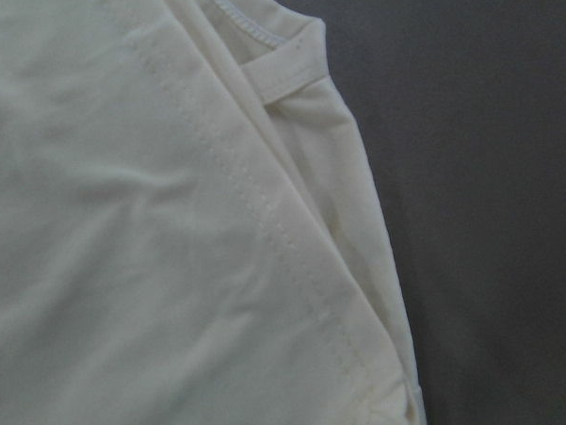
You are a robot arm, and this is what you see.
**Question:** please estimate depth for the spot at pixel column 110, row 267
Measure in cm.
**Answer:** 15.2

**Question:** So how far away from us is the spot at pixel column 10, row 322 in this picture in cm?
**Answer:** 14.9

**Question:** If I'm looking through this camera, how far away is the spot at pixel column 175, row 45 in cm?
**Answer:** 15.9

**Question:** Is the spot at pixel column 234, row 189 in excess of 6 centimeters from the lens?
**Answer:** yes

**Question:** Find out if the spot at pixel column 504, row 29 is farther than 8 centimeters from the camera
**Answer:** yes

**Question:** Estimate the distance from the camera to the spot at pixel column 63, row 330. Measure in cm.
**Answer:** 15.0

